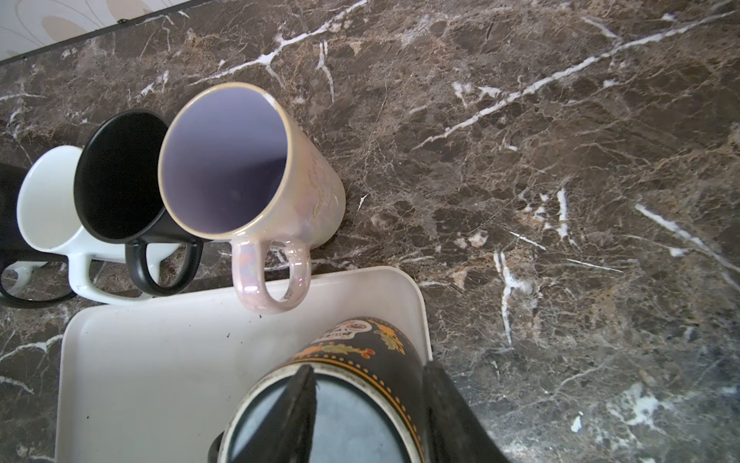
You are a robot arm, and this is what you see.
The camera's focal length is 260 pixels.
(1) If we keep only the pixel columns to the left of the black mug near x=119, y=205's center, is the handle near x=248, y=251's center kept? Format: JSON
Solution: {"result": "no"}
(2) If I slice the image with a vertical cut through the gripper, which piece, left or right, would contain the handle? Format: JSON
Solution: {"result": "left"}
(3) Which word, left or right, makes 'the black mug is not to the ___ of the gripper' false from the camera's view? Format: JSON
Solution: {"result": "left"}
